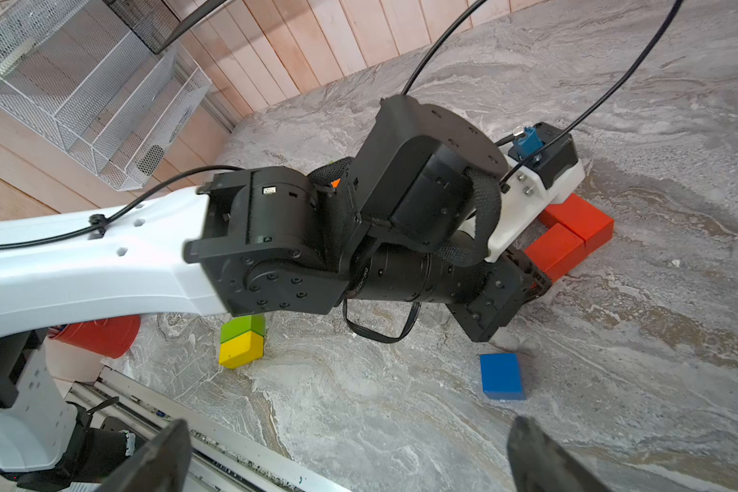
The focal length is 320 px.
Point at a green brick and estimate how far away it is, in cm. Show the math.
Pixel: (255, 326)
Edge pixels: (221, 331), (265, 324)
Size in the image = √((265 - 221)² + (331 - 324)²) = 45 px
Physical size ≈ 6.8 cm
Depth = focal length × physical size / size in the image = 320 × 6.8 / 45 = 48.4 cm
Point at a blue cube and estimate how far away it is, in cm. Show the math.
Pixel: (501, 372)
Edge pixels: (482, 379), (520, 375)
Size in the image = √((520 - 482)² + (379 - 375)²) = 38 px
Physical size ≈ 3.1 cm
Depth = focal length × physical size / size in the image = 320 × 3.1 / 38 = 26.1 cm
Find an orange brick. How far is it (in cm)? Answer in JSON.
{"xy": [559, 251], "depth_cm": 30.3}
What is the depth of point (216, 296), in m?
0.195
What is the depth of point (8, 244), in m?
0.181
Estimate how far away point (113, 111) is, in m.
0.701
